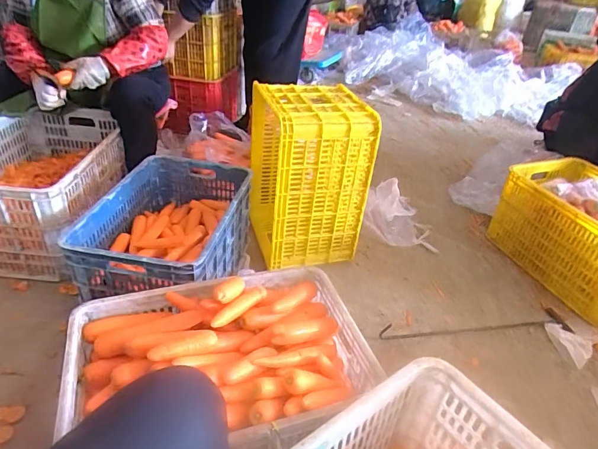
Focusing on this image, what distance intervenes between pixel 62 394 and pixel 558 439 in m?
1.057

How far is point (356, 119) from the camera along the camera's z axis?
1175 millimetres

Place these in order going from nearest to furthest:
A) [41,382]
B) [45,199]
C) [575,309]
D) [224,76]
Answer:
[41,382] → [45,199] → [575,309] → [224,76]

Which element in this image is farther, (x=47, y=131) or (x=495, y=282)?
(x=47, y=131)

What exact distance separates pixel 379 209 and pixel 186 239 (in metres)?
0.827

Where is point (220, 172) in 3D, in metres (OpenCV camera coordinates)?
(-0.265, -0.175, 1.420)

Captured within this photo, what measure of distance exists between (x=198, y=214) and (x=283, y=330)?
0.685 m

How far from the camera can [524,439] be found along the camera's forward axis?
0.633m

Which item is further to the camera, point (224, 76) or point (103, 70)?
point (224, 76)

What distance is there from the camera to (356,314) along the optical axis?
125.1 centimetres

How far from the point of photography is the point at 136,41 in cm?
140.3

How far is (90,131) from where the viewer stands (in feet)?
5.229

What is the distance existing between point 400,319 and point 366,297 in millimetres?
125

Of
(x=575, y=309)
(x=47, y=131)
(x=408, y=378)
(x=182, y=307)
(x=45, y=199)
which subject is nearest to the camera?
(x=408, y=378)

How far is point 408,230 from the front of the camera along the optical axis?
5.439 ft

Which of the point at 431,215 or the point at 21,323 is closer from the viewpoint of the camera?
the point at 21,323

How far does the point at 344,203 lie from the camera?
131.0cm

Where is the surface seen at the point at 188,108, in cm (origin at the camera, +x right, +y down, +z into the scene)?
(-57.9, -60.7, 220.6)

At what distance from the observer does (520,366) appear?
115.8 cm

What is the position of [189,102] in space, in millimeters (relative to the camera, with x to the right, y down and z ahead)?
(-557, -620, 2134)

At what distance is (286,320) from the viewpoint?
843 millimetres

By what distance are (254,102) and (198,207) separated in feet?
1.294

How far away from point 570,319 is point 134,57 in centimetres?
166.3
